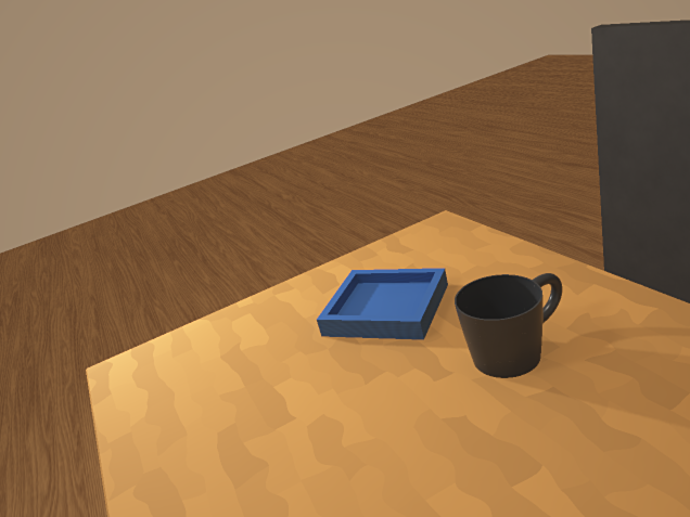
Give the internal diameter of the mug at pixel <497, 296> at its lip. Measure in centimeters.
7.0
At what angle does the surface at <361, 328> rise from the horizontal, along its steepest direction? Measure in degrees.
90
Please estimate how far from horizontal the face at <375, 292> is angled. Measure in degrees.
0
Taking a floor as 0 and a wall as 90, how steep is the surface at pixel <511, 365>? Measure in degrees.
82
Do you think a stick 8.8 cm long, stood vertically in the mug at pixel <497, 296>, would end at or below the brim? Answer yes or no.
no
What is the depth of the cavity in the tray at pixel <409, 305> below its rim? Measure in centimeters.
1.3
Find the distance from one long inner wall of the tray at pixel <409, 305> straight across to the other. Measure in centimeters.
8.6
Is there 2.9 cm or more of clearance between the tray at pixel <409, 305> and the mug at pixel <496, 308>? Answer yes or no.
yes
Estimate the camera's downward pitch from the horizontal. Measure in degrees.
25
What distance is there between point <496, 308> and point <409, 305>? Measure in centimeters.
10.9
